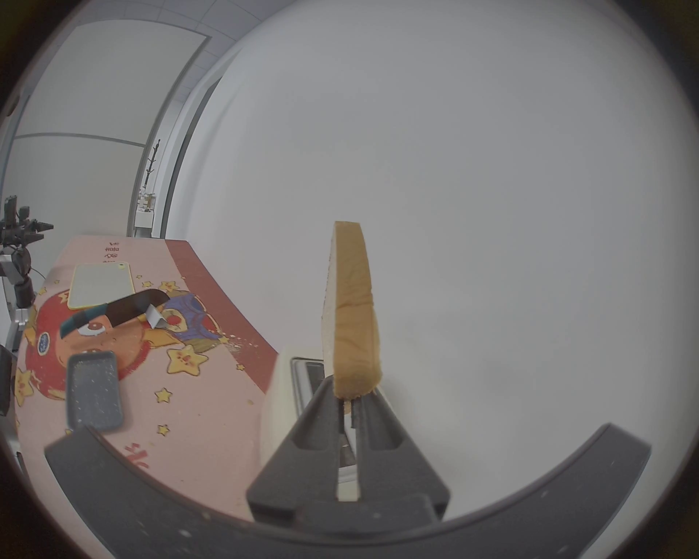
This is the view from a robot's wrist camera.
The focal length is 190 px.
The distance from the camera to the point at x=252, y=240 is 46.1 centimetres.
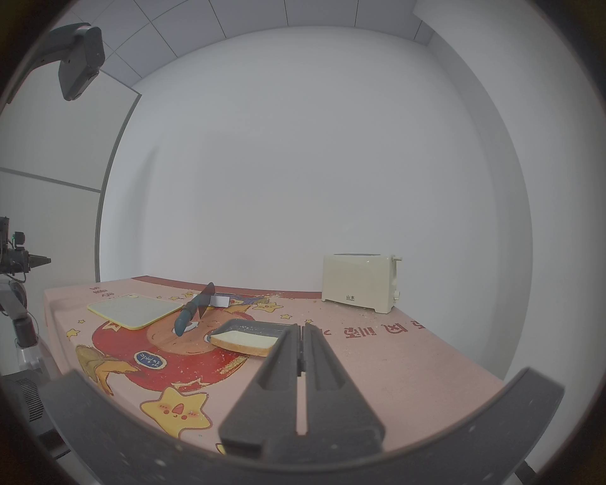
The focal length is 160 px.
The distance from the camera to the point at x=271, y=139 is 69.8 centimetres.
